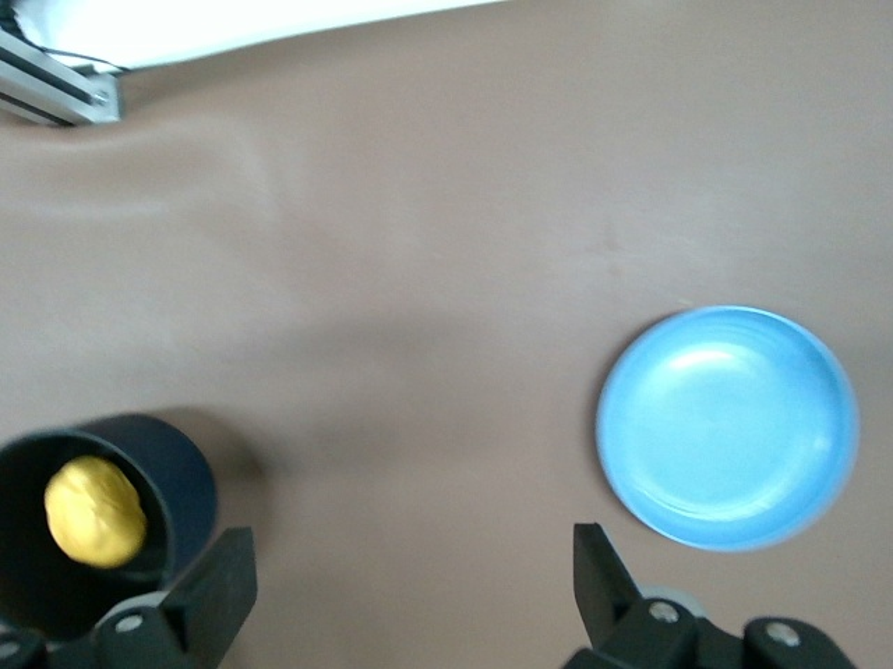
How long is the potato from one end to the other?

9.6 cm

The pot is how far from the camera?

42.7 cm

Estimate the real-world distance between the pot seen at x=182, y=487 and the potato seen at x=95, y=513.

8.1 cm

